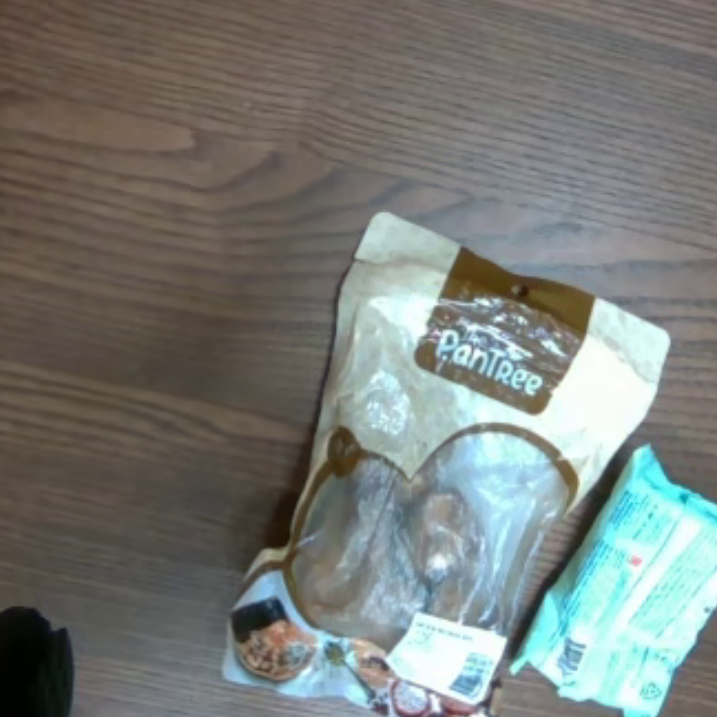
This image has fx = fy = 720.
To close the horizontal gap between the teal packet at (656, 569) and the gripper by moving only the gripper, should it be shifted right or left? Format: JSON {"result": "right"}
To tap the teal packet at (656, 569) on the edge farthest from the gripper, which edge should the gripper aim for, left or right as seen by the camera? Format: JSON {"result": "right"}
